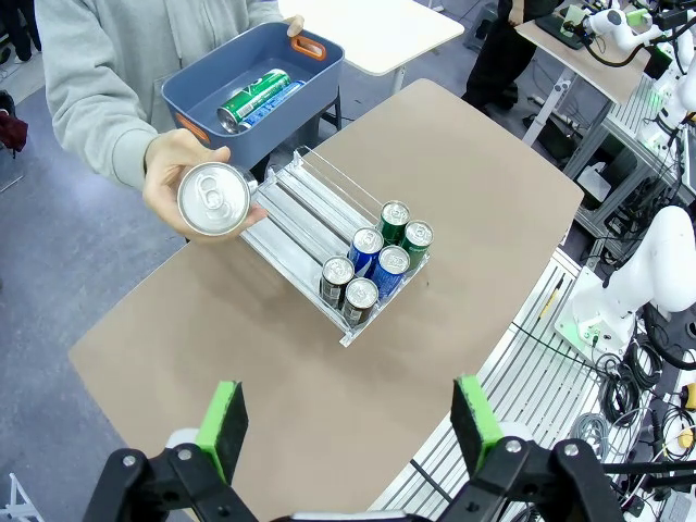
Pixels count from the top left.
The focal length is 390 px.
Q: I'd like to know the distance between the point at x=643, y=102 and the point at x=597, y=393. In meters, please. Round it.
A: They're about 1.71 m apart.
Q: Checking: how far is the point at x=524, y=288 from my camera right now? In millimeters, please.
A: Looks like 798 mm.
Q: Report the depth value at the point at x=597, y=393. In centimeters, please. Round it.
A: 85 cm.
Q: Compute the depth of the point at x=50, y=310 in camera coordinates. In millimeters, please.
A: It's roughly 1459 mm from the lens.
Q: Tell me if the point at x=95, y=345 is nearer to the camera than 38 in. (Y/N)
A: Y.
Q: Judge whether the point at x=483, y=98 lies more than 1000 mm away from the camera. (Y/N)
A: Y.
